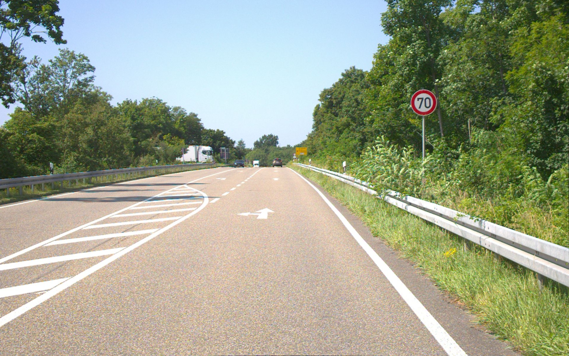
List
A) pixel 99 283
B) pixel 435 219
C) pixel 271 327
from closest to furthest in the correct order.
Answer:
pixel 271 327
pixel 99 283
pixel 435 219

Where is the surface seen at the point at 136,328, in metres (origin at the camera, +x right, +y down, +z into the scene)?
(-1.29, 1.35, 8.96)

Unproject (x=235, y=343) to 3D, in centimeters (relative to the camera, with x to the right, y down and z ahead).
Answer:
(-39, 139, 839)

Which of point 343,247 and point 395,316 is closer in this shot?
point 395,316

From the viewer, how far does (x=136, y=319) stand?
9.44m

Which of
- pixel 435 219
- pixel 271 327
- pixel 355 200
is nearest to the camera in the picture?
pixel 271 327

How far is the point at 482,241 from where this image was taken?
12.2 meters

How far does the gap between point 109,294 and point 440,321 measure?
12.4 feet

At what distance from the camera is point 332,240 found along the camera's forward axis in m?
18.6

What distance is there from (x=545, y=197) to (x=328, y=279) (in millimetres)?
8345

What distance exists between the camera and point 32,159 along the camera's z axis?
5312 cm

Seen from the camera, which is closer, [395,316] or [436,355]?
[436,355]

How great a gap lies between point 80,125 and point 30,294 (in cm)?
6101

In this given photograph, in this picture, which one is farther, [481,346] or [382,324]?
[382,324]

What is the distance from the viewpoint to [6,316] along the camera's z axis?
382 inches

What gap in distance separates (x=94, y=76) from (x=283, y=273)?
213ft

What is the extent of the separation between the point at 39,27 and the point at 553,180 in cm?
3518

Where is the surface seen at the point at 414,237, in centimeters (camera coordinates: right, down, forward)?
(208, 99, 1608)

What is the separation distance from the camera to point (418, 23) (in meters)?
41.6

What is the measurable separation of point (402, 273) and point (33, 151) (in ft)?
173

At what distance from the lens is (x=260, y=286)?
11.9 metres

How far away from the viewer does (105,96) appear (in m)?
77.5

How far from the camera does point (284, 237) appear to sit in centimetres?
1898
